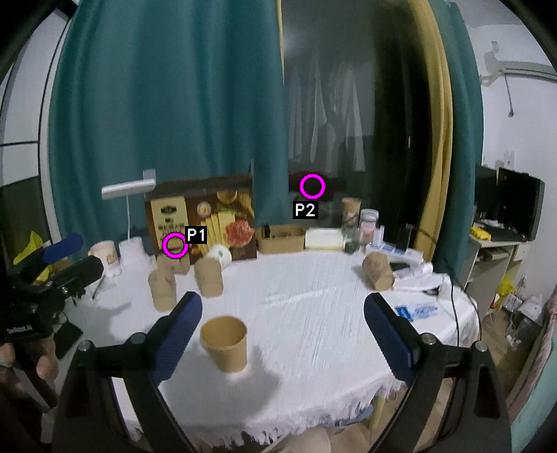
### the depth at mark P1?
59cm

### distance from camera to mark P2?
121cm

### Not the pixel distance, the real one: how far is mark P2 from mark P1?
86cm

